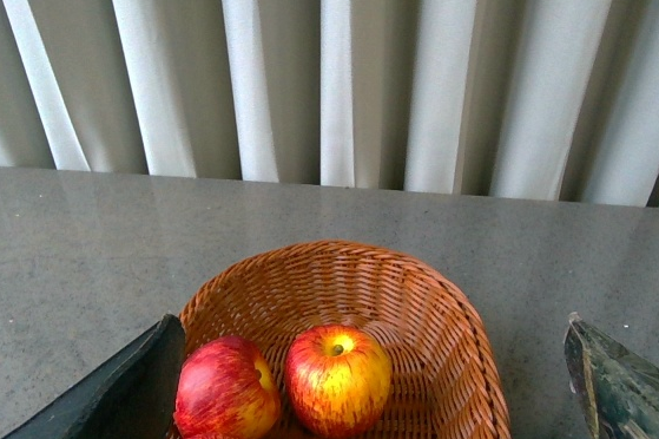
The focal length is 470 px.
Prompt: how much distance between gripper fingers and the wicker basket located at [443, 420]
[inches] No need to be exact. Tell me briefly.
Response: approx 10 inches

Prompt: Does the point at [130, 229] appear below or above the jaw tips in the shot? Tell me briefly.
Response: In the shot, the point at [130, 229] is above the jaw tips.

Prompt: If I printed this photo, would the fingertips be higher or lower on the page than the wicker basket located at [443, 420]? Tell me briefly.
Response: The fingertips are higher in the photo.

